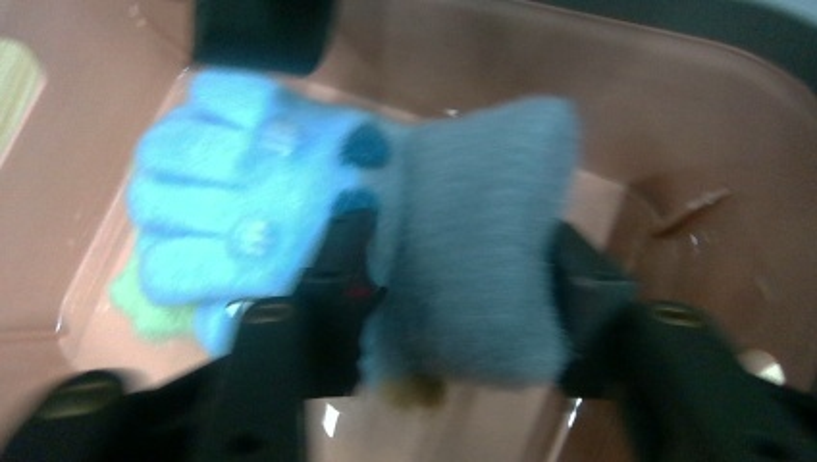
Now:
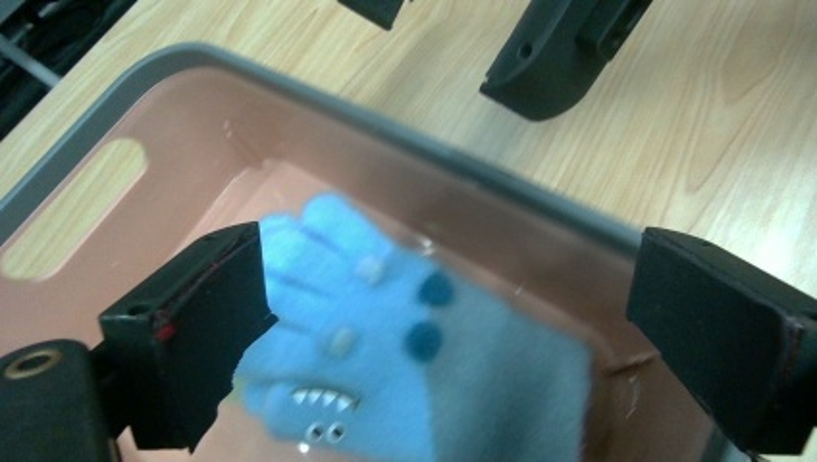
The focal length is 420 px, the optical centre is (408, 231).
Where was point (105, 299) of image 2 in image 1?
[47, 245]
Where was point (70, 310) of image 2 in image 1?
[5, 262]
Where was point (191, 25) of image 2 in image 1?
out of view
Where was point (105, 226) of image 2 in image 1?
[12, 156]
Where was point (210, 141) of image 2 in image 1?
[123, 36]
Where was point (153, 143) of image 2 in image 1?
[40, 41]
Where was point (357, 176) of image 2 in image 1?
hidden
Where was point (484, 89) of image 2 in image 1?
moved
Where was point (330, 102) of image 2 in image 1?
out of view
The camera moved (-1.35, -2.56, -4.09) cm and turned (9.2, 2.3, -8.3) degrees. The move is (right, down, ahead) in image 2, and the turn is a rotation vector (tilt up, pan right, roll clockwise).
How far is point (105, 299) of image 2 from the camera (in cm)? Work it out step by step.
Same point in image 1: (47, 245)
Lens distortion: small
Corrected for the turn = (47, 245) rotated by (-9.2, -2.3, 8.3) degrees = (10, 259)
Disparity in x = 10 - 105 = -95 px
Pixels from centre = 10 - 408 = -398 px
Depth = (focal length * move right - pixels from centre * move ahead) / disparity = (420 * (-1.35) - (-398) * (-4.09)) / (-95) = (-567 - 1627.82) / (-95) = -2194.82 / (-95) = 23.1 cm
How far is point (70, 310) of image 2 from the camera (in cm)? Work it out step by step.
Same point in image 1: (5, 262)
Lens distortion: small
Corrected for the turn = (5, 262) rotated by (-9.2, -2.3, 8.3) degrees = (-40, 270)
Disparity in x = -40 - 70 = -110 px
Pixels from centre = -40 - 408 = -448 px
Depth = (focal length * move right - pixels from centre * move ahead) / disparity = (420 * (-1.35) - (-448) * (-4.09)) / (-110) = (-567 - 1832.32) / (-110) = -2399.32 / (-110) = 21.8 cm
